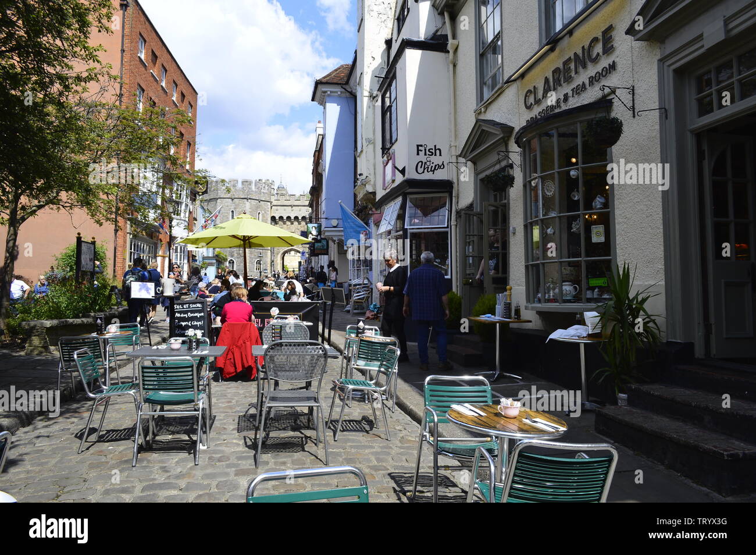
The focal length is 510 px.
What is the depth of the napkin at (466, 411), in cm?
351.0
